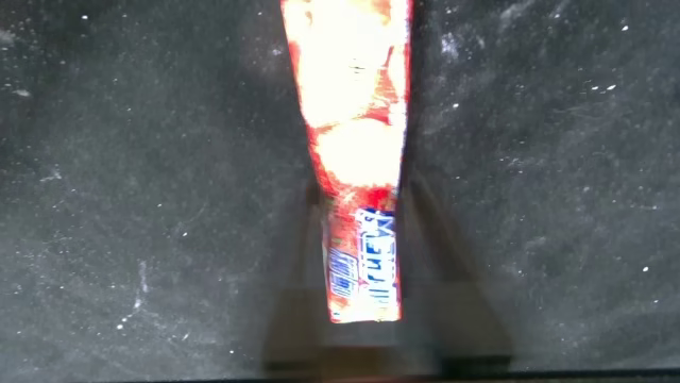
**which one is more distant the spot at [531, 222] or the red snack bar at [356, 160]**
the spot at [531, 222]

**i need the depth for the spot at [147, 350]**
approximately 185 millimetres

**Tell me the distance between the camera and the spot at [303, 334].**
approximately 171 millimetres

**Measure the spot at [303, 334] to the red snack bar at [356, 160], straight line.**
approximately 110 millimetres

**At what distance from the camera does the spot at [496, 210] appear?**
approximately 133 millimetres

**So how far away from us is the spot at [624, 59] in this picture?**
approximately 102 millimetres

